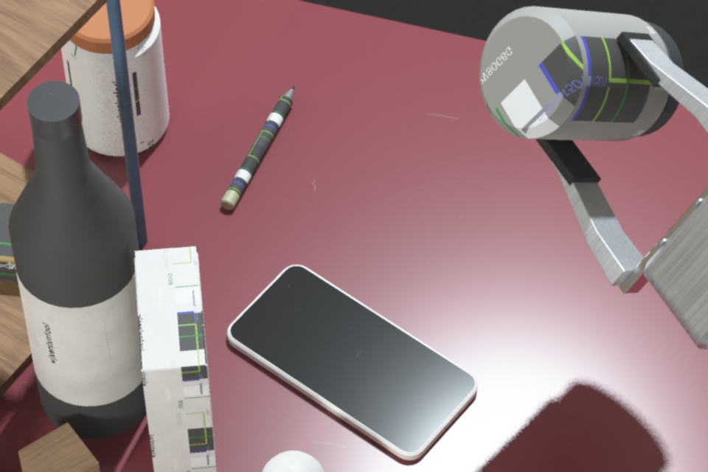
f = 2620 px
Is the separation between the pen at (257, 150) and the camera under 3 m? Yes.
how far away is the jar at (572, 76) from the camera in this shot Roughly 1.5 m.
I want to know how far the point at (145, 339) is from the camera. Roughly 1.5 m.
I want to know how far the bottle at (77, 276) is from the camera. Roughly 1.6 m.
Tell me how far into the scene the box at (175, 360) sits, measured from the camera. Roughly 1.5 m.
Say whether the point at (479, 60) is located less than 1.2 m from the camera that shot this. No.
